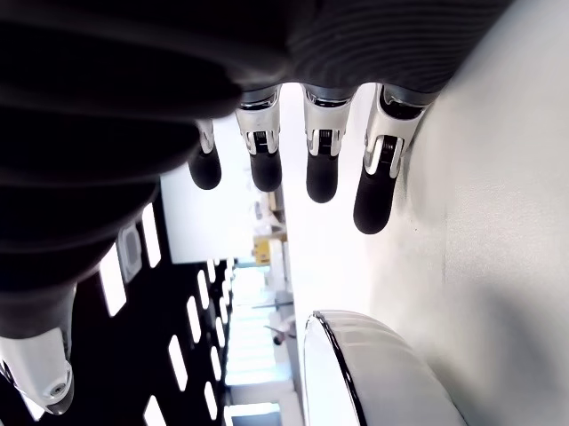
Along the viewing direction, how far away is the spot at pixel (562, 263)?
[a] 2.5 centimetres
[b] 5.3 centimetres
[b]

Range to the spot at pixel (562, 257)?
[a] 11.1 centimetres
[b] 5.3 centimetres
[b]

